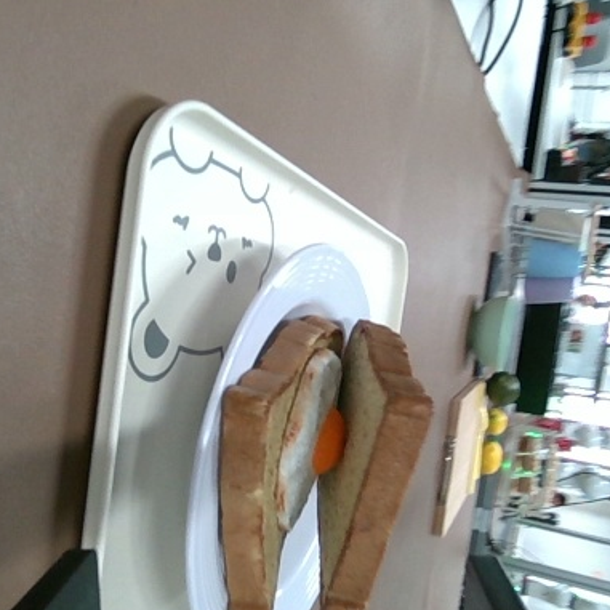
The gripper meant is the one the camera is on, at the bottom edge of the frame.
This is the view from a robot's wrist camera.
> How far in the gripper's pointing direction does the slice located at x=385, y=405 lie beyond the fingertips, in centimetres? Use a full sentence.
The gripper's remaining advance to be level with the slice located at x=385, y=405 is 9.2 cm.
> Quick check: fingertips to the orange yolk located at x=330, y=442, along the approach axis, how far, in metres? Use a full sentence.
The remaining forward travel before the fingers are even with the orange yolk located at x=330, y=442 is 0.136 m.
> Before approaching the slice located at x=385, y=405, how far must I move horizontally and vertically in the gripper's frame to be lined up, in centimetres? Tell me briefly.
Move 3.5 cm to the right and 3.3 cm up.
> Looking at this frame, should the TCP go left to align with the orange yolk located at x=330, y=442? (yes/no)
no
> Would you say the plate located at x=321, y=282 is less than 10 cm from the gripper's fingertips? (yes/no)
no
